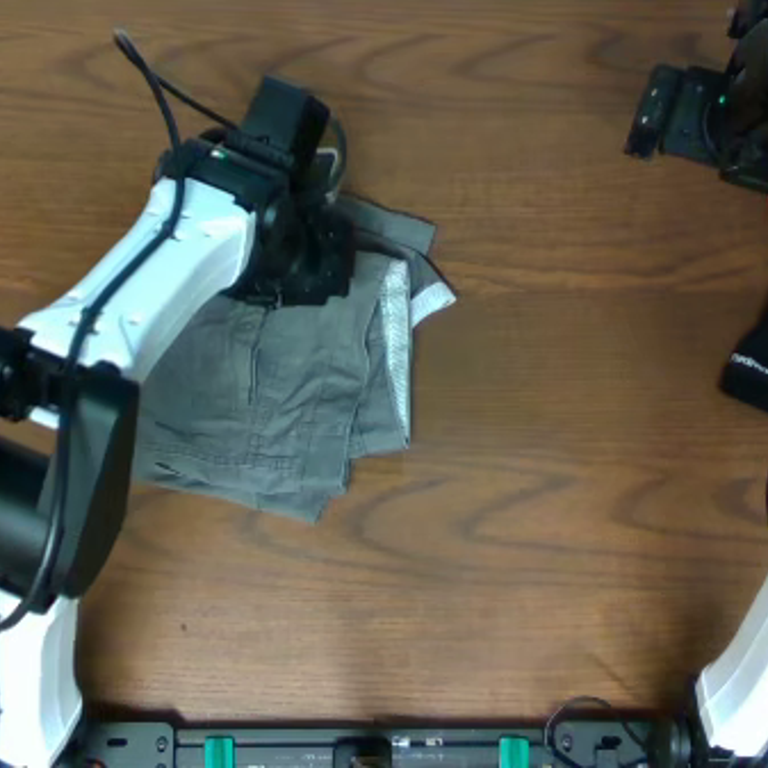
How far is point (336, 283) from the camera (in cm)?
80.2
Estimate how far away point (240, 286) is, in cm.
83.3
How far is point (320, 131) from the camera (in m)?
0.743
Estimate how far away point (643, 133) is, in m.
0.769
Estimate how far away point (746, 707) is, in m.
0.633
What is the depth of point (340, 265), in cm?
80.4
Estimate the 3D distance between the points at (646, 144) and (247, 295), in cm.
32.2
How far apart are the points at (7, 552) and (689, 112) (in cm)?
55.1
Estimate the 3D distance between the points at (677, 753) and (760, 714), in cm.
8.7
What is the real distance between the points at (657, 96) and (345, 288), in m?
0.269
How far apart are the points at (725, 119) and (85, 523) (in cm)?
49.2
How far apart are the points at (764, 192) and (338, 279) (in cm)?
31.5
